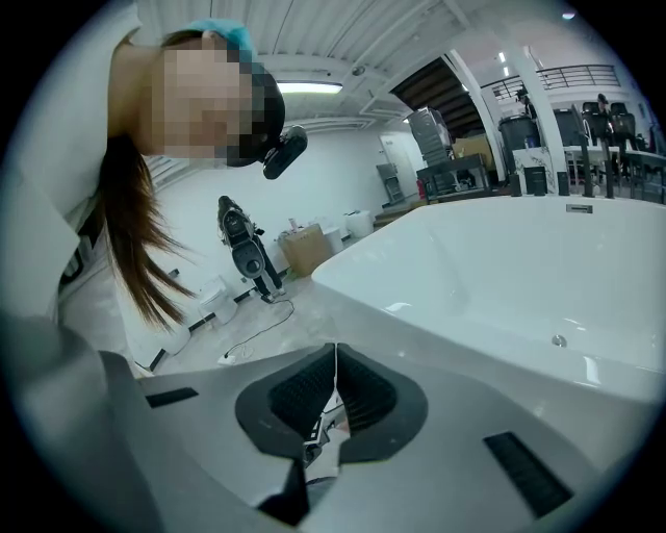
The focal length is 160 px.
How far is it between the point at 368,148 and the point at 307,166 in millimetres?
1935

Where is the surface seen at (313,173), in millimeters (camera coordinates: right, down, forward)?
(-467, -1955, 2985)

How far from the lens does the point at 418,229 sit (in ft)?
2.302

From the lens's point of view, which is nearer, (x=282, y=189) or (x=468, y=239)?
(x=468, y=239)

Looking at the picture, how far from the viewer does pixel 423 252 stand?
2.210ft

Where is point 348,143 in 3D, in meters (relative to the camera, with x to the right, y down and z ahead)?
(0.300, -3.031, 3.254)

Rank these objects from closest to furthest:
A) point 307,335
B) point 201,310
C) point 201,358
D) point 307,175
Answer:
point 307,335 → point 201,358 → point 201,310 → point 307,175

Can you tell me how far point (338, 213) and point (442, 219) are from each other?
2.904 m

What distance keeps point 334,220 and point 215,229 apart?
234.7 centimetres

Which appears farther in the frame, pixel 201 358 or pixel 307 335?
pixel 201 358

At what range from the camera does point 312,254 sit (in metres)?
2.363

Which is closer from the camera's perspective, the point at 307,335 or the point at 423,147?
the point at 307,335

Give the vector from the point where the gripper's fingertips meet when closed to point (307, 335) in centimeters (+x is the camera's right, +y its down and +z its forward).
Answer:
(-20.9, 47.8, 101.3)

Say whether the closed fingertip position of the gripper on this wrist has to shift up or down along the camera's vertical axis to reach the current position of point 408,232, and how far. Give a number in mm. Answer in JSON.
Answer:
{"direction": "up", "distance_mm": 206}

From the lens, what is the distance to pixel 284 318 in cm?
149.0

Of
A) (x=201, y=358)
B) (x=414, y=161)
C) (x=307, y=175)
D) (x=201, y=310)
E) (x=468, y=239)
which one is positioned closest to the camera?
(x=468, y=239)

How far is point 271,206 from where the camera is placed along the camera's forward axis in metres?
2.692

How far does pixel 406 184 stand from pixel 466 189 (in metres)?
2.776

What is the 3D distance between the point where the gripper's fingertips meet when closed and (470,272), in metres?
0.822

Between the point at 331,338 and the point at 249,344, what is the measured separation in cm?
87.0

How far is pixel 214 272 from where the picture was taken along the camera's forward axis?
2355 mm

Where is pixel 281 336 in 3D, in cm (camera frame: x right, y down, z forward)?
(-46.3, 60.3, 122.2)

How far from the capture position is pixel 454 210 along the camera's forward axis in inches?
24.50

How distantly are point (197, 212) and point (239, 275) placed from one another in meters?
1.352

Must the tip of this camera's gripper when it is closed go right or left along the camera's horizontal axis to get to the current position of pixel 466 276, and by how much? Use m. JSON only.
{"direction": "right", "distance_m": 0.642}

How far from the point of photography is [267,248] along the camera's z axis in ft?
9.082

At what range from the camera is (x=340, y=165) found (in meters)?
3.247
